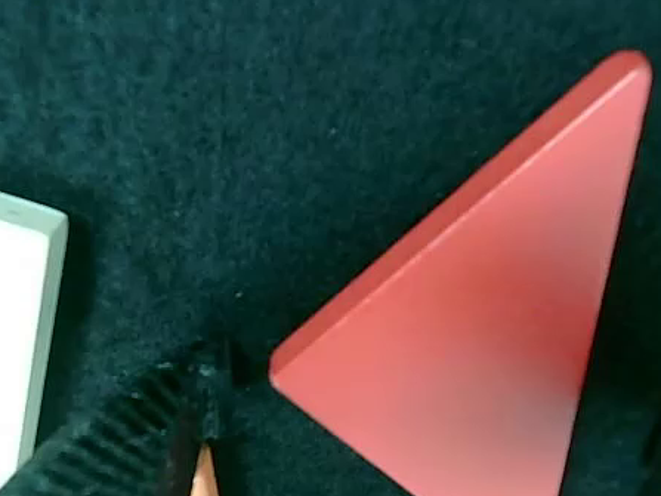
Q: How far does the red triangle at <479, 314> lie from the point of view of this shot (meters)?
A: 0.107 m
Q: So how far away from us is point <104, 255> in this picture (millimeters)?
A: 104 mm
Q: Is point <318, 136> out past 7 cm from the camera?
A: Yes
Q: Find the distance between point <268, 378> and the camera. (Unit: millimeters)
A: 116 mm
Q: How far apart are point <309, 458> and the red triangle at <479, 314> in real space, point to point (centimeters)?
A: 4.3 cm
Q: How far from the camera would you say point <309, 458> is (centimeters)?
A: 12.4 cm
